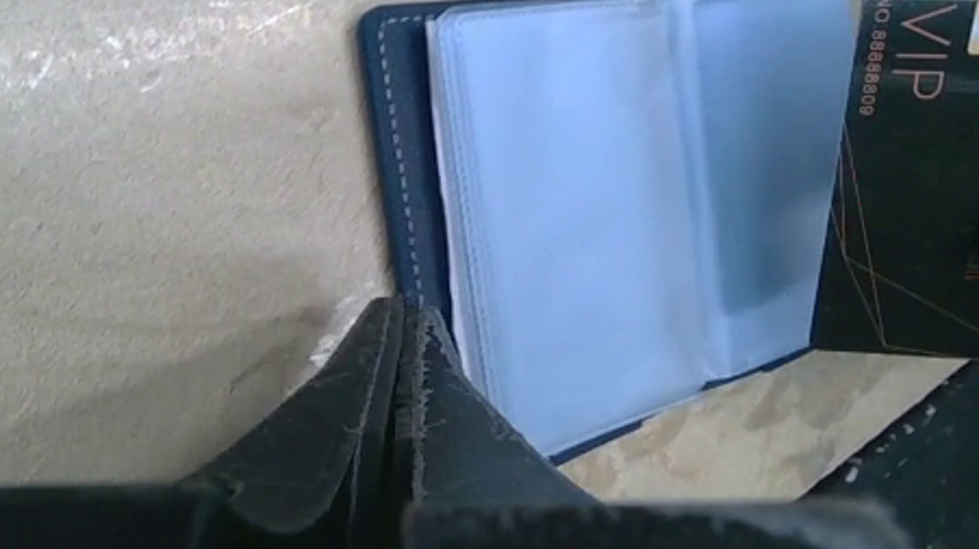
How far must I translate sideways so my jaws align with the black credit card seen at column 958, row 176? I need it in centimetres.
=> Approximately 12 centimetres right.
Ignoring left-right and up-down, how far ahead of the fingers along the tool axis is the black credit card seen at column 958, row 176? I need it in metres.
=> Still 0.04 metres.
